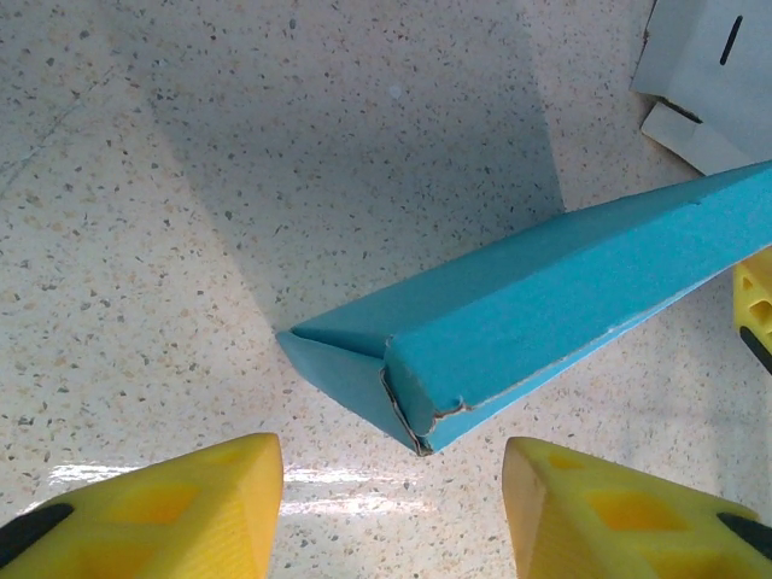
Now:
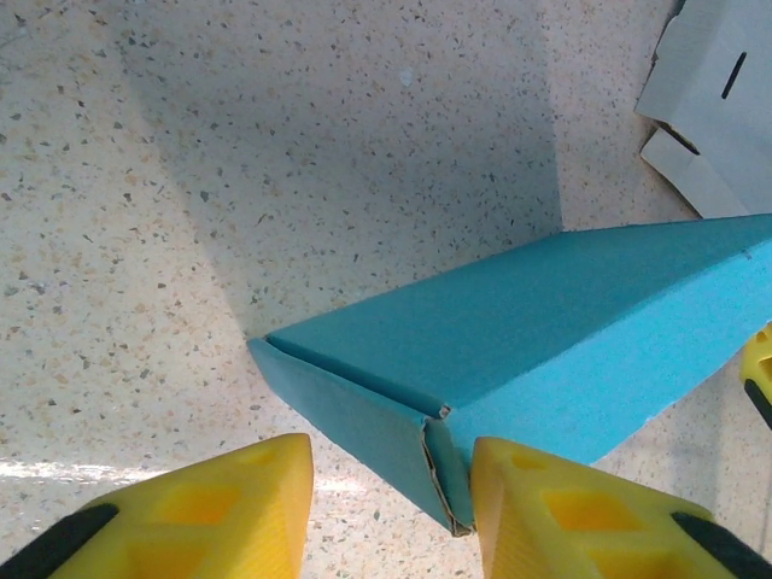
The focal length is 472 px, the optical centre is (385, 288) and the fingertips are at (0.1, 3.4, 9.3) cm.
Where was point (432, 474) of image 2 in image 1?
[394, 406]
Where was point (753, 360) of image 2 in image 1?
[743, 306]
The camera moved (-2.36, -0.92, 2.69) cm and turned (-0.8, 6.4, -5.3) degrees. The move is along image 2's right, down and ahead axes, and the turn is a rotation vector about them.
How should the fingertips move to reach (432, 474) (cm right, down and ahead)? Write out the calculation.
Same point in image 1: (394, 406)
Lens distortion: small
Corrected for the turn = (394, 406) rotated by (0.8, -6.4, 5.3) degrees = (331, 398)
Parallax in x = 331 − 432 = -101 px
Pixels from centre = 331 − 385 = -54 px
Depth = (focal length × move right − pixels from centre × move ahead) ÷ parallax = (472 × (-2.36) − (-54) × 2.69) ÷ (-101) = (-1113.92 − (-145.26)) ÷ (-101) = -968.66 ÷ (-101) = 9.6 cm
Right of the camera = (x − centre x) × depth ÷ focal length = (432 − 385) × 9.6 ÷ 472 = 1.0 cm
Down from the camera = (y − centre y) × depth ÷ focal length = (474 − 288) × 9.6 ÷ 472 = 3.8 cm
From the fingertips = (right, down, depth) − fingertips = (1.0, 3.8, 9.6) − (0.1, 3.4, 9.3) = (0.9, 0.4, 0.3) cm
Would closing now pinch that exact spot? yes
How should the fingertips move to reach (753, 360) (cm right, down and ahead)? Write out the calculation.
Same point in image 1: (743, 306)
Lens distortion: small
Corrected for the turn = (743, 306) rotated by (0.8, -6.4, 5.3) degrees = (663, 327)
Parallax in x = 663 − 753 = -90 px
Pixels from centre = 663 − 385 = 278 px
Depth = (focal length × move right − pixels from centre × move ahead) ÷ parallax = (472 × (-2.36) − 278 × 2.69) ÷ (-90) = (-1113.92 − 747.82) ÷ (-90) = -1861.74 ÷ (-90) = 20.7 cm
Right of the camera ≈ 16.4 cm
Down from the camera ≈ 3.2 cm
From the fingertips = (right, down, depth) − fingertips = (16.4, 3.2, 20.7) − (0.1, 3.4, 9.3) = (16.3, -0.2, 11.4) cm
Would closing now pinch that exact spot? no
